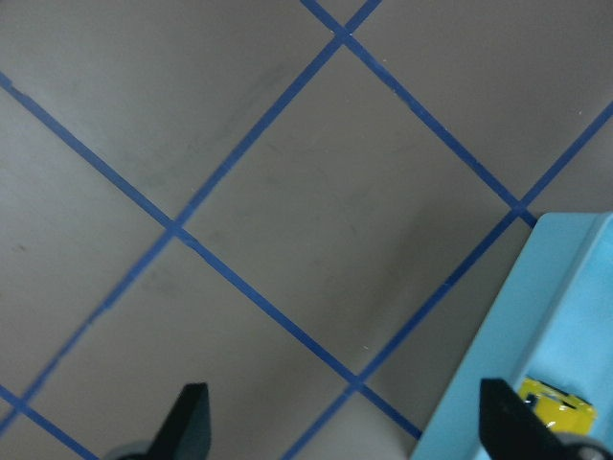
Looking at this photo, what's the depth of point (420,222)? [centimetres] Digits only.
44.0

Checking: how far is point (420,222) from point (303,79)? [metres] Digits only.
0.178

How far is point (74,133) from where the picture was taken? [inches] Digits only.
16.2

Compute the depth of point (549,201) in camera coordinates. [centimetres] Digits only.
44.2

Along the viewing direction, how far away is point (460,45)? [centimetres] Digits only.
41.5

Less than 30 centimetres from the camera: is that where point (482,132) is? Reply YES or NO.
NO

